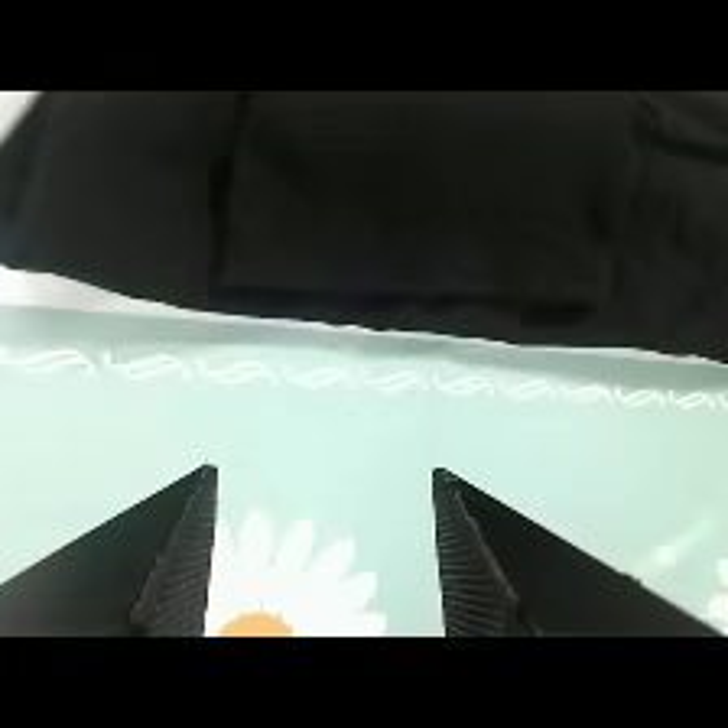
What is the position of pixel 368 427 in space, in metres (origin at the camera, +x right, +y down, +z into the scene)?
(0.012, 0.021, 0.326)

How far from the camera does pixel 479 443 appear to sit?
349mm

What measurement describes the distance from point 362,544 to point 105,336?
13.4 cm

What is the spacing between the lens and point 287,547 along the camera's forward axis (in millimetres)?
313

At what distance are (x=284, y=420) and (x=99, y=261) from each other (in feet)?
0.306

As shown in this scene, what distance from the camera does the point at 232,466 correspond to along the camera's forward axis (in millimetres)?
303

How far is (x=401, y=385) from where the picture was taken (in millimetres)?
332

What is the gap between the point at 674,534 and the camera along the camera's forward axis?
400mm

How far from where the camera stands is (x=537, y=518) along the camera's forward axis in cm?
36.4

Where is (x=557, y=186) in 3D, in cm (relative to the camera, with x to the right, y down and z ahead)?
(9.8, -8.6, 35.1)

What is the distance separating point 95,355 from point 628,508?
0.866 ft

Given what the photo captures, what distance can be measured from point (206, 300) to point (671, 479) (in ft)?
0.838

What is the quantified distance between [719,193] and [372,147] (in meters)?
0.189

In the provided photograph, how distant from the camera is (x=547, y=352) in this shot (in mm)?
363

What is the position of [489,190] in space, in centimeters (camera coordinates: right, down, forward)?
(6.5, -8.1, 33.7)

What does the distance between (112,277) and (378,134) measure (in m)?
0.121

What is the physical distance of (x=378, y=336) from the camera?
12.86 inches

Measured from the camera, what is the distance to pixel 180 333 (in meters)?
0.293
